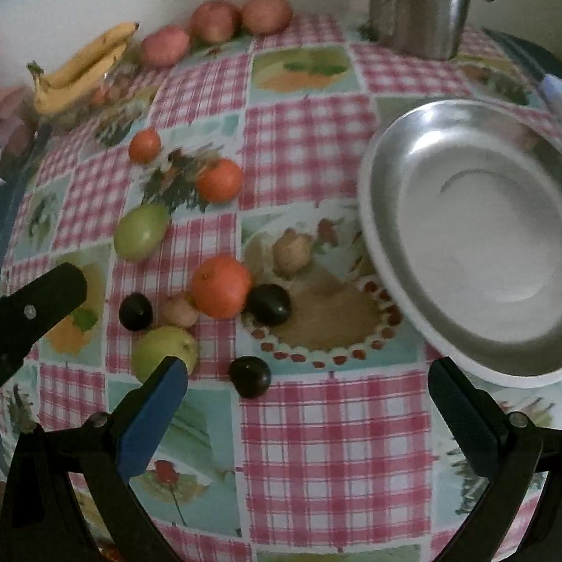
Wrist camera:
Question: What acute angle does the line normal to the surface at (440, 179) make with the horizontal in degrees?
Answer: 87

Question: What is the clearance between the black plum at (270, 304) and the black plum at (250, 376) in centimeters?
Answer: 2

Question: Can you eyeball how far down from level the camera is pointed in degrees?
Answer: 71

